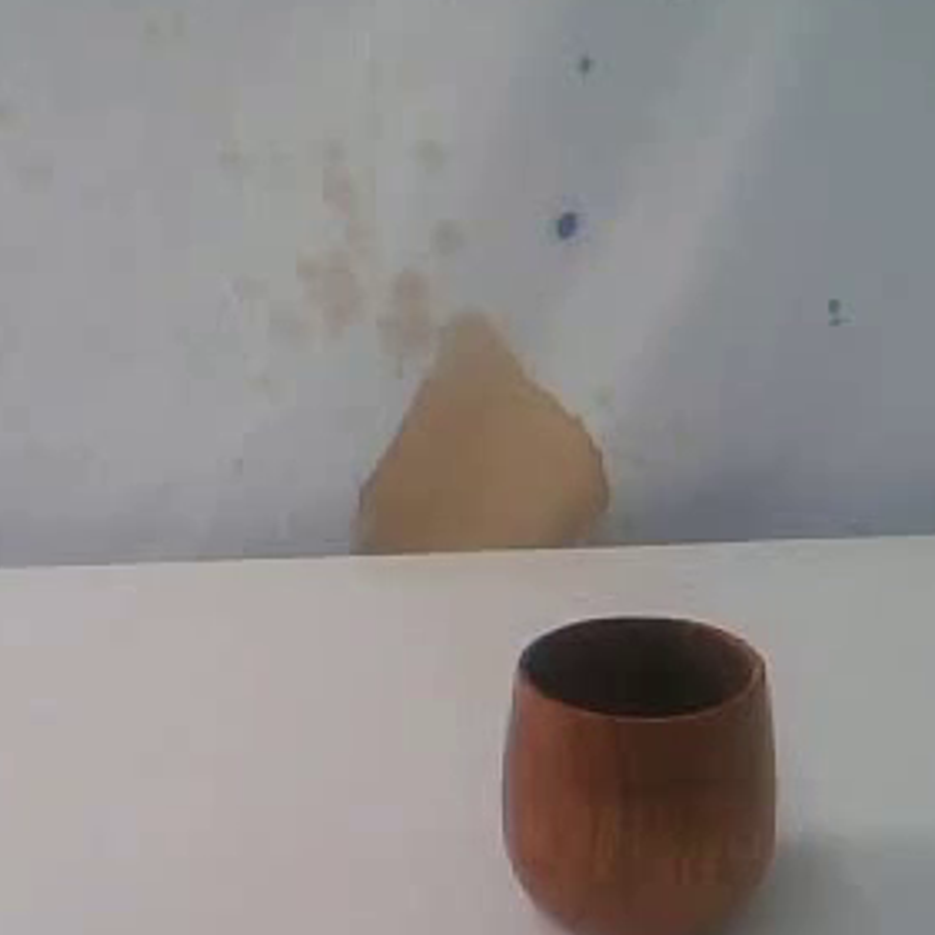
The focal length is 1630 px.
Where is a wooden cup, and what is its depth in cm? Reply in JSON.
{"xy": [637, 766], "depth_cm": 41.2}
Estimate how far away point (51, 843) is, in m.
0.518
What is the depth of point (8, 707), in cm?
60.1
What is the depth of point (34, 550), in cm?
74.3
